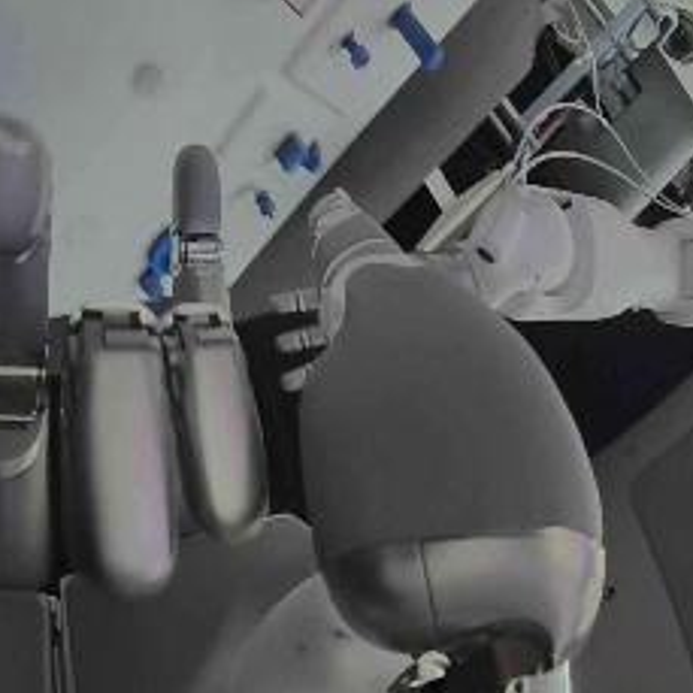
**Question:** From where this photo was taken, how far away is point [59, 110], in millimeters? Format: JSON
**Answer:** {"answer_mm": 140}

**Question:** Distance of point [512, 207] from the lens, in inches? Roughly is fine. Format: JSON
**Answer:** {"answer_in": 15}

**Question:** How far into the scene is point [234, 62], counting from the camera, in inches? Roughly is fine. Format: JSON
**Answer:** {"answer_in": 8}

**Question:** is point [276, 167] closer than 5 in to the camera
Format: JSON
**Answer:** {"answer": false}

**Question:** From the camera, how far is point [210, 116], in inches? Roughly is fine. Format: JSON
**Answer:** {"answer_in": 9}

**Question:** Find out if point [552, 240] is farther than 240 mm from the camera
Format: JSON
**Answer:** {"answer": true}

